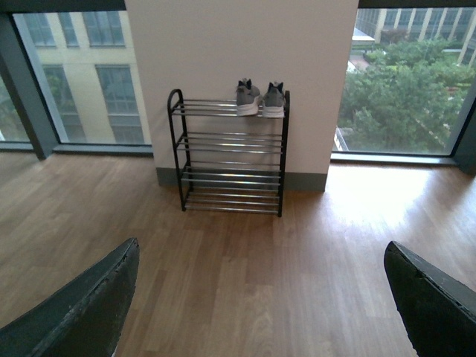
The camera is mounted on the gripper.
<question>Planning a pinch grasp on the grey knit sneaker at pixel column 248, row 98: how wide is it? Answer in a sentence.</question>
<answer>The grey knit sneaker at pixel column 248, row 98 measures 0.10 m across.</answer>
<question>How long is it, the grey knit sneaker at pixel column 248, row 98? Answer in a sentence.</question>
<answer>At full length, the grey knit sneaker at pixel column 248, row 98 measures close to 0.14 m.</answer>
